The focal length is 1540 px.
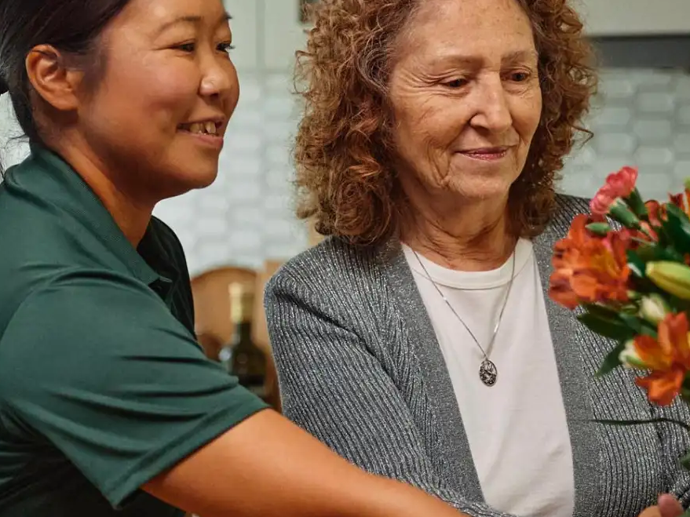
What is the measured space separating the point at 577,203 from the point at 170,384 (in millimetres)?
892

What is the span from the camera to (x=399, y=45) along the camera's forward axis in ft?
5.79

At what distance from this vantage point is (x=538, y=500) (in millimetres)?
1696

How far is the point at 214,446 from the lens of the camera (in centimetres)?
114

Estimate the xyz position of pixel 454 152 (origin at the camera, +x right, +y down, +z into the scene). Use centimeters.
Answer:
(12, -12, 173)

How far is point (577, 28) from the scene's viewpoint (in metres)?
1.86

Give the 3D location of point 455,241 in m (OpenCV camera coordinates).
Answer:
(0.13, -0.02, 1.81)

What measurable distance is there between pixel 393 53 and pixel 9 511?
0.72 metres

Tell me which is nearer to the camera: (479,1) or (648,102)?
(479,1)

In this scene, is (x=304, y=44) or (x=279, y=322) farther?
(x=304, y=44)

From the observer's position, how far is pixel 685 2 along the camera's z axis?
112 inches

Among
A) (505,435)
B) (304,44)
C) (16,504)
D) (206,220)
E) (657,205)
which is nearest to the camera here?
(657,205)

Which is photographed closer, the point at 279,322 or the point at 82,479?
the point at 82,479

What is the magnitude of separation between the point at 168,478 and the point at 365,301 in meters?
0.59

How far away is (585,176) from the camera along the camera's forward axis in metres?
3.35

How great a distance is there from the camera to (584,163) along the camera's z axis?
335 cm

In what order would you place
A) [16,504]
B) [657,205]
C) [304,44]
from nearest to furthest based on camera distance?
[657,205], [16,504], [304,44]

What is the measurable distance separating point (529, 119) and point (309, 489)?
0.69 metres

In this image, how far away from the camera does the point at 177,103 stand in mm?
1332

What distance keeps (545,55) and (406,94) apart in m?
0.20

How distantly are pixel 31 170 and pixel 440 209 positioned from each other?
59 cm

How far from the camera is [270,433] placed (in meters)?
1.15

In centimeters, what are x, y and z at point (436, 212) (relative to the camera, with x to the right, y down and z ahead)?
(11, -5, 179)
